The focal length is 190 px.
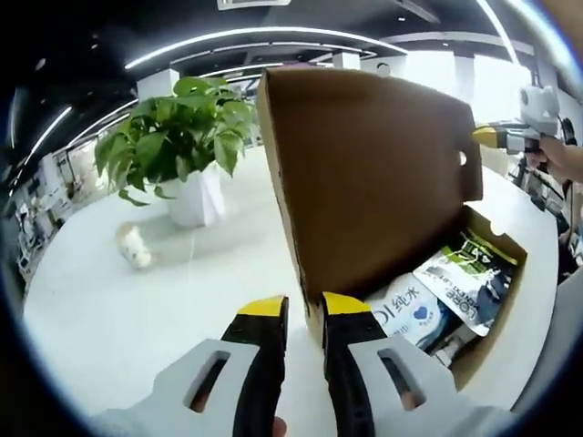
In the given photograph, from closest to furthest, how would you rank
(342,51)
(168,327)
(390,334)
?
(390,334) → (168,327) → (342,51)

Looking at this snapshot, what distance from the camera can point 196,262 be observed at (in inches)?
11.84

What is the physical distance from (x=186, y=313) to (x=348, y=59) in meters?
6.863

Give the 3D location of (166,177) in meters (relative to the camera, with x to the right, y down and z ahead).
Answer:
(-0.235, -0.060, 0.278)

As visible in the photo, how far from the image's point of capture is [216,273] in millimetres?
280

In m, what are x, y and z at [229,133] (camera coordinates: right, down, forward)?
(-0.154, -0.169, 0.378)

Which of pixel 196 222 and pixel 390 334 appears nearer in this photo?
pixel 390 334

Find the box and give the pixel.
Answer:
(483,300)

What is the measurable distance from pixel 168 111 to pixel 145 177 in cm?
12.4

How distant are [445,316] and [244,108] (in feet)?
1.650

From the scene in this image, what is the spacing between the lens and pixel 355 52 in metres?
4.506

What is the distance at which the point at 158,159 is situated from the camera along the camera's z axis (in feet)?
0.824

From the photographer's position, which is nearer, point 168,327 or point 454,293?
point 454,293

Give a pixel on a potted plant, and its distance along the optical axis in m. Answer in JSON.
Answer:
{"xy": [187, 146], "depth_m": 0.279}

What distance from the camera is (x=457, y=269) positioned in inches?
6.52

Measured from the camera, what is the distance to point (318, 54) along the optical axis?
16.239 ft

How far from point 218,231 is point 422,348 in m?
0.387

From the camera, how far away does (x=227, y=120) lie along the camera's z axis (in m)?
0.371

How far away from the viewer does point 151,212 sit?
0.460 meters
